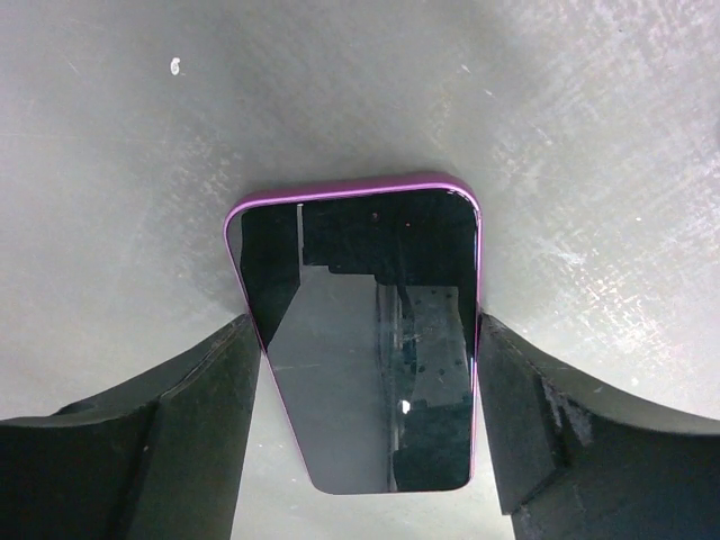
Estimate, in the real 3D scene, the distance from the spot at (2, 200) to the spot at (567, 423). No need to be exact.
16 cm
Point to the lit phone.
not in the image
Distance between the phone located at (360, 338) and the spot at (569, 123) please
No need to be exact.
9 cm
